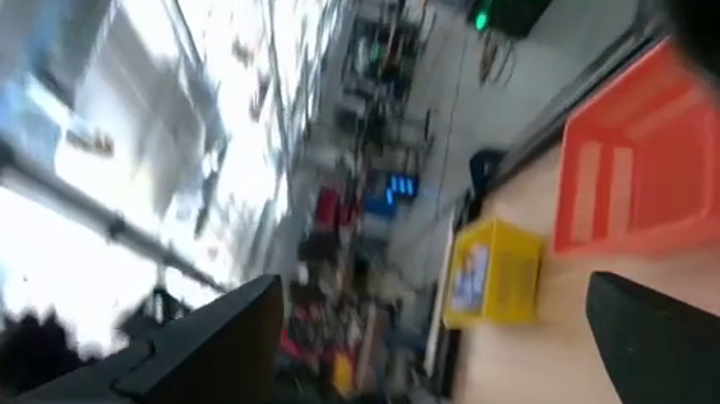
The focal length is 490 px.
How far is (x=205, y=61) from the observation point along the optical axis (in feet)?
14.62

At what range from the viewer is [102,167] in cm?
362.5

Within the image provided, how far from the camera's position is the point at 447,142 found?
5.17m

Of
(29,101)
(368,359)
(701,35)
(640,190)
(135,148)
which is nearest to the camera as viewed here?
(701,35)

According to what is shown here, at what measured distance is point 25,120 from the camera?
2.96 meters

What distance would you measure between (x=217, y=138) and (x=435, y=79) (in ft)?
7.36

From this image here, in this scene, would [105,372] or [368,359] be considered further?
[368,359]

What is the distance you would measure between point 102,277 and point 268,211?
1640 millimetres

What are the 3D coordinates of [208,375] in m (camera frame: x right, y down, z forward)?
(-0.023, 0.026, 0.075)

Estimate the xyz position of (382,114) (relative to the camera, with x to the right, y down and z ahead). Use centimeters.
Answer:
(23.7, -90.3, 511.1)

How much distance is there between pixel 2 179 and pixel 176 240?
1.82m

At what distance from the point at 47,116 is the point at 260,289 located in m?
3.59

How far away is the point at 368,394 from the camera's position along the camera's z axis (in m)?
0.68

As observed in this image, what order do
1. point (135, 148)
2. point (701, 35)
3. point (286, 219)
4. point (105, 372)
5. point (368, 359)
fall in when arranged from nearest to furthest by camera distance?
point (105, 372) → point (701, 35) → point (368, 359) → point (135, 148) → point (286, 219)

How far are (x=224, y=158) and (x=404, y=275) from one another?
2101mm

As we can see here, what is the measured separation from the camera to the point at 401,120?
516.7cm

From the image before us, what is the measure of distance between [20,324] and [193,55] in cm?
435.1

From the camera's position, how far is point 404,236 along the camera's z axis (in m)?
5.36

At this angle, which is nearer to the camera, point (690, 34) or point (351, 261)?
point (690, 34)

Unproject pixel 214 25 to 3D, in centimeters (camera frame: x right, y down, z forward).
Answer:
(-125.7, -154.5, 440.9)

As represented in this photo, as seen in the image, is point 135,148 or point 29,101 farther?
point 135,148

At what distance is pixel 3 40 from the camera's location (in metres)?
2.76

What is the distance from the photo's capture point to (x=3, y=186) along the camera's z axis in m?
2.85
